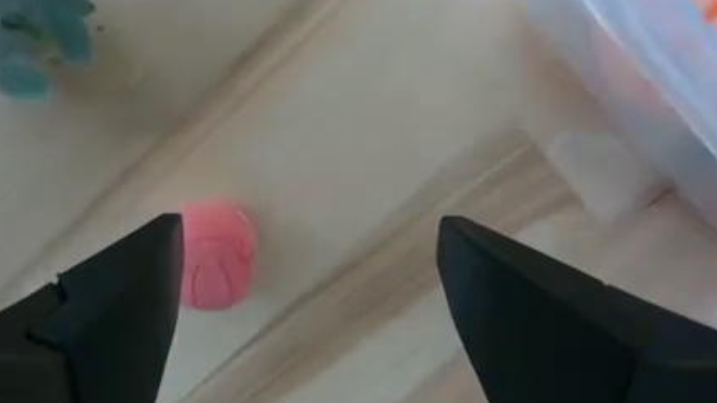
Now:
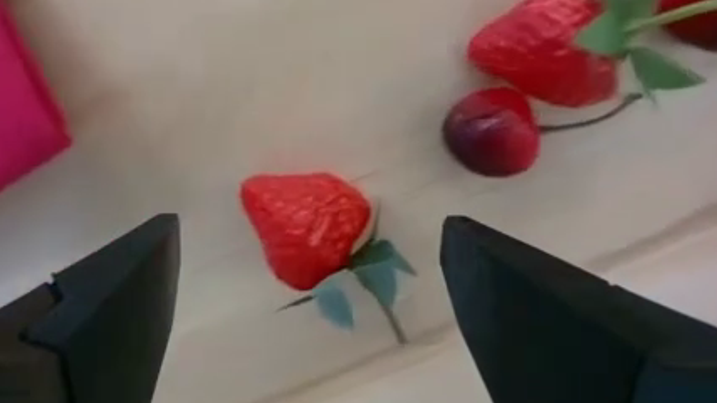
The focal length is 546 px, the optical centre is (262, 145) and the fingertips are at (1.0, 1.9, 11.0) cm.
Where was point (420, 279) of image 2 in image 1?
[114, 34]
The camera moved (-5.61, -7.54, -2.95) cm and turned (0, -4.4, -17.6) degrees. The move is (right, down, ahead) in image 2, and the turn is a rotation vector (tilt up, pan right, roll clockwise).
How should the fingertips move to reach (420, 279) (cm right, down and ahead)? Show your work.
Same point in image 1: (114, 34)
Lens distortion: small
Corrected for the turn = (114, 34) rotated by (0, 4.4, 17.6) degrees = (197, 3)
Parallax in y = 3 - 279 = -276 px
Pixels from centre = 3 - 145 = -142 px
Depth = (focal length · move down - pixels from centre · move ahead) / parallax = (546 · (-7.54) - (-142) · (-2.95)) / (-276) = (-4116.84 - 418.9) / (-276) = -4535.74 / (-276) = 16.4 cm
Right of the camera = (x - centre x) · depth / focal length = (420 - 262) · 16.4 / 546 = 4.7 cm
Down from the camera = (y - centre y) · depth / focal length = (279 - 145) · 16.4 / 546 = 4.0 cm
From the fingertips = (right, down, depth) - fingertips = (4.7, 4.0, 16.4) - (1.0, 1.9, 11.0) = (3.7, 2.1, 5.4) cm
Is that point where the fingertips would close? no
